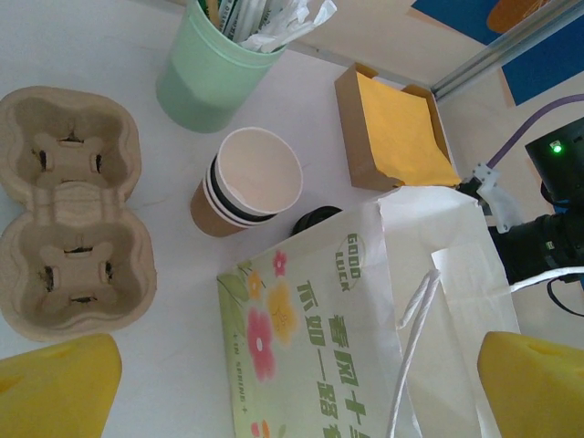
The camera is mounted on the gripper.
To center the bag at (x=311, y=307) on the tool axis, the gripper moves 0.4 inches right and 3.6 inches down.
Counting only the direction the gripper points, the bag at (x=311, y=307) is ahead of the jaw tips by 5.0 inches.
